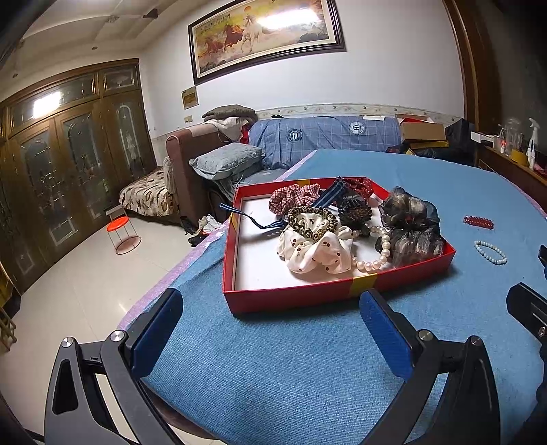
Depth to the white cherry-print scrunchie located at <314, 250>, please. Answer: 20.7 centimeters
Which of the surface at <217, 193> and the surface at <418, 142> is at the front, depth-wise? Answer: the surface at <418, 142>
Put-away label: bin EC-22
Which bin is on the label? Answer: EC-22
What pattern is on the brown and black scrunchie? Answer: Leopard print
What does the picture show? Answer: A robot gripper's view of a red-edged tray of scrunchies and other hair accessories on a blue-covered table in a living room.
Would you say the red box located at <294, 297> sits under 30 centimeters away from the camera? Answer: yes
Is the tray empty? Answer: No, it holds several items.
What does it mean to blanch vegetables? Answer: Boil briefly, then chill in ice water
